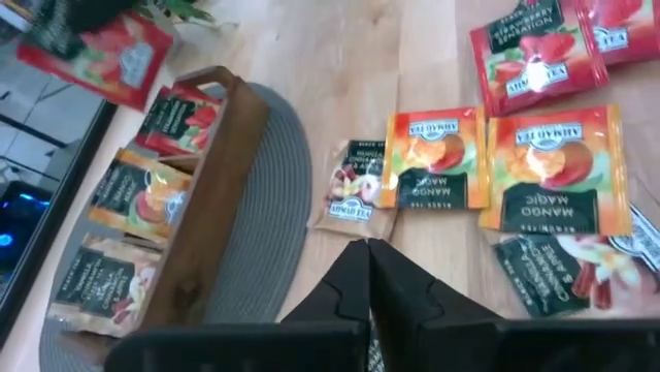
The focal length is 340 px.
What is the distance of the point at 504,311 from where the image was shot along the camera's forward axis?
0.539 feet

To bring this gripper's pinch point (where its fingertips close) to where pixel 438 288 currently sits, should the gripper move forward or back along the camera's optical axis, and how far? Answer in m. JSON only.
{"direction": "back", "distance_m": 0.040}

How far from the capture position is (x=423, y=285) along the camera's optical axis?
72 millimetres

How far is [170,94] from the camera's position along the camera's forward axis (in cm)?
31.1

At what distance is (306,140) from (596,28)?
8.11 inches

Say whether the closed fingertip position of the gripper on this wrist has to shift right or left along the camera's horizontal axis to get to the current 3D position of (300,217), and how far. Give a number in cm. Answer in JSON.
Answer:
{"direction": "left", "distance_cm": 3.5}

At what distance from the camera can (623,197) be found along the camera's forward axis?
0.158 meters

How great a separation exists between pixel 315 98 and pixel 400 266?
25.0 centimetres

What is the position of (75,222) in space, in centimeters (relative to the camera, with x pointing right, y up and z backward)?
(-34.7, -4.5, -44.6)

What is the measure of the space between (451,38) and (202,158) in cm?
21.7

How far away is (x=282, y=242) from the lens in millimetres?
254

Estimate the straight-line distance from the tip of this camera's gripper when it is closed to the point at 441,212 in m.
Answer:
0.109

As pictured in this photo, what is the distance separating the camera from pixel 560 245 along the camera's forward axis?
0.161 metres

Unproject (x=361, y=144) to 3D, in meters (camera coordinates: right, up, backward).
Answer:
(0.022, 0.034, -0.255)

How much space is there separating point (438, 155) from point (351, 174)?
64 millimetres

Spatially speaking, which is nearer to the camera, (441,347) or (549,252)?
(441,347)

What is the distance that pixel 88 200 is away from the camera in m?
0.455

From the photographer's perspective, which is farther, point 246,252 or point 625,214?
point 246,252

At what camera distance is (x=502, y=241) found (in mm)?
176

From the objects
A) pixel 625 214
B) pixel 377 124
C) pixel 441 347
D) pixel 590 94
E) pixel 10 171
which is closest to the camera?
pixel 441 347

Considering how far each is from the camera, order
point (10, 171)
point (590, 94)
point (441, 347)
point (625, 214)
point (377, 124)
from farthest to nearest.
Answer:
point (10, 171) > point (377, 124) > point (590, 94) > point (625, 214) > point (441, 347)

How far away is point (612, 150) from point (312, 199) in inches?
7.21

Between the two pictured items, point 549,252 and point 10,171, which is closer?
point 549,252

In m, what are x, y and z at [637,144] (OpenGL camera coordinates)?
(0.154, 0.023, -0.167)

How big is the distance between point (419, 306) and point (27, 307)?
545 millimetres

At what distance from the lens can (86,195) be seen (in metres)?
0.465

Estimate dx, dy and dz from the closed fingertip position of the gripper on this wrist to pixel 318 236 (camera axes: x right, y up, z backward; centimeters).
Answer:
(-2.1, -1.5, -13.1)
